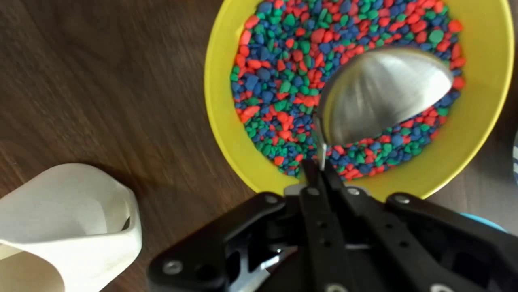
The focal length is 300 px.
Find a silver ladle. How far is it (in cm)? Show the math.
Pixel: (394, 80)
Edge pixels: (350, 60), (389, 126)
Size in the image = sqrt((389 - 350)^2 + (126 - 60)^2) = 77 px
Real size ≈ 3.4 cm
Distance from the camera = focal length * real size / size in the image = 300 * 3.4 / 77 = 13.2 cm
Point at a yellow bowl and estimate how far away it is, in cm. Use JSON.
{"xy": [419, 177], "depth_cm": 20.2}
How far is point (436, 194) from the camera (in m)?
0.271
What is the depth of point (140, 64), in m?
0.226
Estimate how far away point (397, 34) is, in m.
0.189
